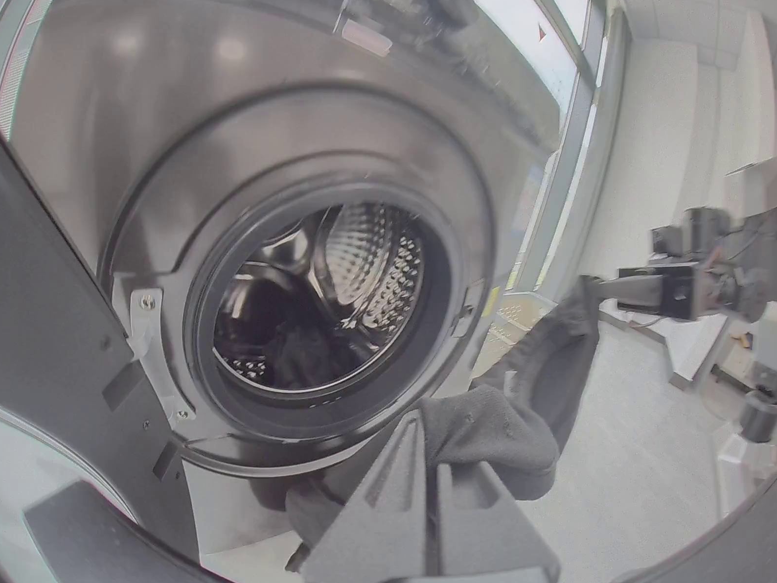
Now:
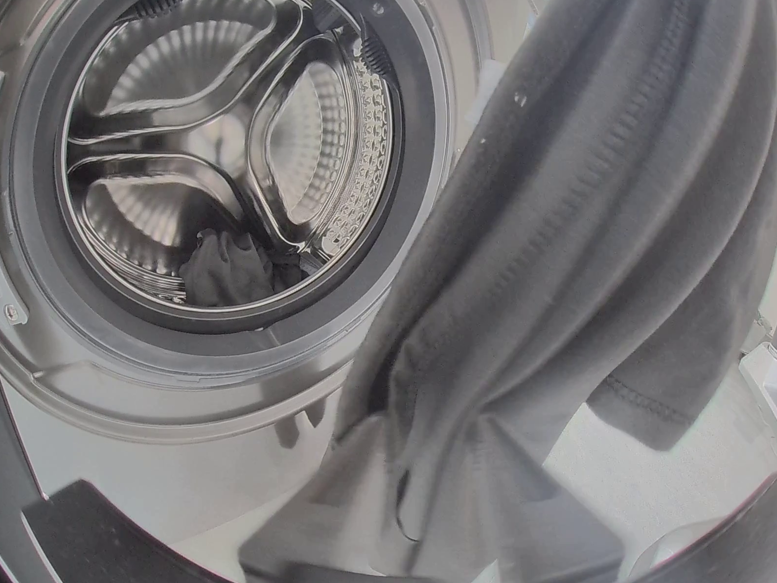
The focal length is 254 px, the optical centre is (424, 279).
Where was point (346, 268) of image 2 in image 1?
[387, 361]
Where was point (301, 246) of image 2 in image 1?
[346, 322]
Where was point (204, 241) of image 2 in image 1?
[286, 336]
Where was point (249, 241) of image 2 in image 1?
[316, 334]
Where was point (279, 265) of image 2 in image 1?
[333, 345]
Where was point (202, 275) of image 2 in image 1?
[286, 362]
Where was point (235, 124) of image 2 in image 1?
[301, 234]
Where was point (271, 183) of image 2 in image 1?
[327, 276]
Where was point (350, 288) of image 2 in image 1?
[389, 378]
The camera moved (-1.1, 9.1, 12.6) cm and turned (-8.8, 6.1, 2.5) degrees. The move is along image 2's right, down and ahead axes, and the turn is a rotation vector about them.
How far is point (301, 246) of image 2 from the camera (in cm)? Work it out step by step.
Match in image 1: (346, 322)
Lens distortion: too large to triangulate
Depth by eye ≈ 48.7 cm
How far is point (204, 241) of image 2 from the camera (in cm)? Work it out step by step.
Match in image 1: (286, 336)
Lens distortion: too large to triangulate
Depth by eye ≈ 23.6 cm
